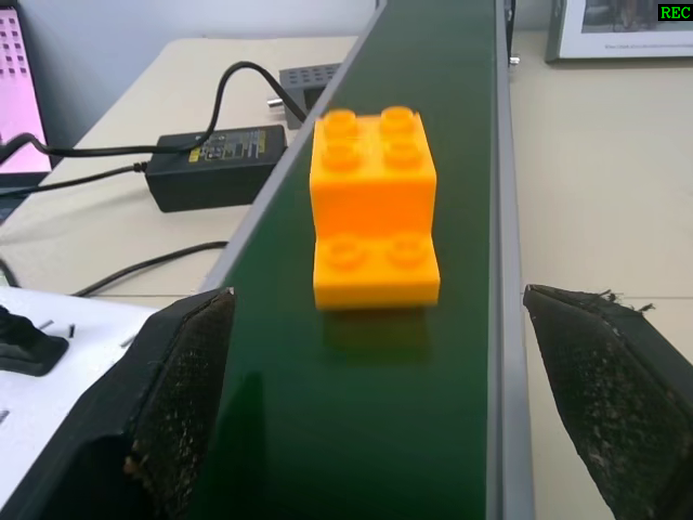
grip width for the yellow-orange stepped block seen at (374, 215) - 3.4cm.
